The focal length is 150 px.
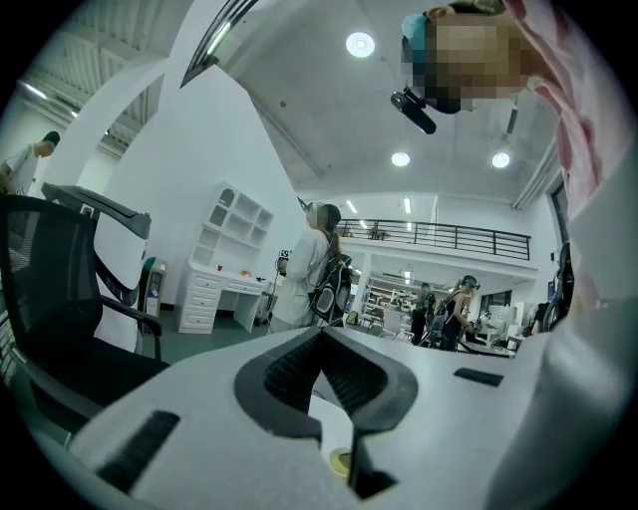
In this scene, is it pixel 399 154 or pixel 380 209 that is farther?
pixel 380 209

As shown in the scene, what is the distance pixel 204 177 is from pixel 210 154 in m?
0.344

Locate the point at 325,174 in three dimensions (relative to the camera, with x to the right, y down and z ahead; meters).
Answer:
(0.304, -3.635, 6.407)

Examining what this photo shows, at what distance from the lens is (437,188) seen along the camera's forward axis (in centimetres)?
418.2

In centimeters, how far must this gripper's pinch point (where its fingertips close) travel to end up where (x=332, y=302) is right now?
80.0

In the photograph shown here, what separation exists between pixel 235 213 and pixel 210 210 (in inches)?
13.87

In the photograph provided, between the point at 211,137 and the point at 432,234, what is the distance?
6.022 m

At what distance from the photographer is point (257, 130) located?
2.030 meters

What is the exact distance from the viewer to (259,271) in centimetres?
255.2

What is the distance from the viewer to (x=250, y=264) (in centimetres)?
233.0

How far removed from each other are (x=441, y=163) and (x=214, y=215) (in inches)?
254.35

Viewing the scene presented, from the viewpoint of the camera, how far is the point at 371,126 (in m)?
3.739

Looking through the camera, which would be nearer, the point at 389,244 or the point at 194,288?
the point at 194,288

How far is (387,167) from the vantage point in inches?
197.28

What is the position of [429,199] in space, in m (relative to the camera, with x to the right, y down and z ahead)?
(4.428, -2.193, 5.066)

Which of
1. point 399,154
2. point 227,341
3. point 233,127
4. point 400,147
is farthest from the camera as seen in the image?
point 400,147

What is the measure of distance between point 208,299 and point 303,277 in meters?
1.316

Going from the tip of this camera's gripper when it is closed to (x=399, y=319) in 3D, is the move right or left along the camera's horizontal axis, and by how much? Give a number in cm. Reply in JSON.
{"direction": "right", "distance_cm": 144.8}

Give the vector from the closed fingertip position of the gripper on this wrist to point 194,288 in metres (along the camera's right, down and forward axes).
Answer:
(-1.310, 0.308, 1.193)

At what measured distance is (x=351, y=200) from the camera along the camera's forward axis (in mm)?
6472

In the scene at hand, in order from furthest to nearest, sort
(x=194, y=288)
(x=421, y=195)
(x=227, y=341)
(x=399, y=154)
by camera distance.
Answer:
(x=421, y=195) → (x=399, y=154) → (x=227, y=341) → (x=194, y=288)

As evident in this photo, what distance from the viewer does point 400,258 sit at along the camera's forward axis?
4199mm

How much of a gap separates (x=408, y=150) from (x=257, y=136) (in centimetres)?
468.0

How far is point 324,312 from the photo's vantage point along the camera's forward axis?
33.93 inches

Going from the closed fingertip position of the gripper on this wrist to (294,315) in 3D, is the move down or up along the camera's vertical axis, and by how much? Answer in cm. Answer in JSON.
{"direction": "down", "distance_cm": 32.6}

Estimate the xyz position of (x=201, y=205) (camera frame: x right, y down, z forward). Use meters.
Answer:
(-1.533, -0.638, 1.635)

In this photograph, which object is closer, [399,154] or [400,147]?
[399,154]
